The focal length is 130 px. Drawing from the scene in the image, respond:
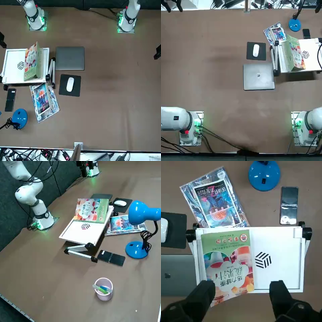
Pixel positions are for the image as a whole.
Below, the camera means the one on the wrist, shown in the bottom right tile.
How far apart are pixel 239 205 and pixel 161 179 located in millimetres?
366

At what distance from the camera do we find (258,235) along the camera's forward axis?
488 mm

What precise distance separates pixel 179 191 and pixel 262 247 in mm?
450

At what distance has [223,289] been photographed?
0.45m

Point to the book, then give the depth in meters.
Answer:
[228,261], 0.452 meters

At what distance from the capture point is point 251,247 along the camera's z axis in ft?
1.63

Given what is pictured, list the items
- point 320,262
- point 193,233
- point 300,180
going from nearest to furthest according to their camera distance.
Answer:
point 193,233
point 300,180
point 320,262

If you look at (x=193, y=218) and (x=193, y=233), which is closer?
(x=193, y=233)

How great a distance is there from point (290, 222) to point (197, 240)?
40.5 centimetres

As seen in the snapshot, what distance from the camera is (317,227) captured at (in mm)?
577

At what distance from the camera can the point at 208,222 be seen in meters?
0.60

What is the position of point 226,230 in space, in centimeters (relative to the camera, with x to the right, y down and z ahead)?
(-5.3, -4.0, 48.4)

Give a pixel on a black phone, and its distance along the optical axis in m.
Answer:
(289,210), 0.572 m

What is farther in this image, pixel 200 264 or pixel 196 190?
pixel 196 190

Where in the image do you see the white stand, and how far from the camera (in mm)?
(280, 258), 494 mm

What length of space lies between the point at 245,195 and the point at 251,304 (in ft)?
1.75

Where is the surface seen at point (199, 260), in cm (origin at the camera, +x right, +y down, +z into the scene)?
(-15.9, 7.3, 50.9)

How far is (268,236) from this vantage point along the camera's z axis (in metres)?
0.49

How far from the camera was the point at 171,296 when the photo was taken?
2.207ft

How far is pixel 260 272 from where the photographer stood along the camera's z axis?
0.51m
